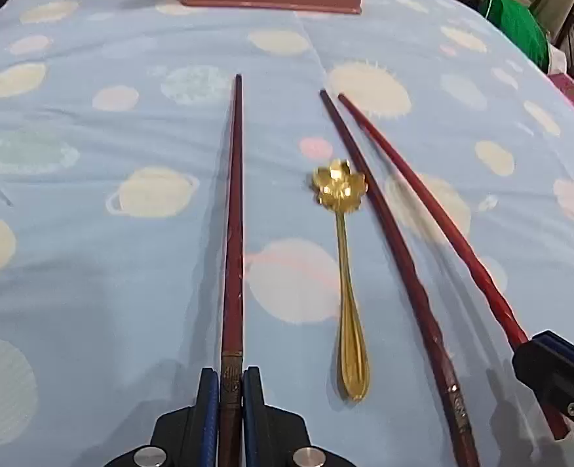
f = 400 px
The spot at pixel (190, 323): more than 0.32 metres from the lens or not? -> No.
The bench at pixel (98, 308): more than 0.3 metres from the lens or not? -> No.
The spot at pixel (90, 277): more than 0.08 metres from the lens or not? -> Yes.
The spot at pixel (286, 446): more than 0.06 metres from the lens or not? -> Yes.
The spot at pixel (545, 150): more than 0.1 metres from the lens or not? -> Yes.
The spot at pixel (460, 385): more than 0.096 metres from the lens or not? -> Yes.
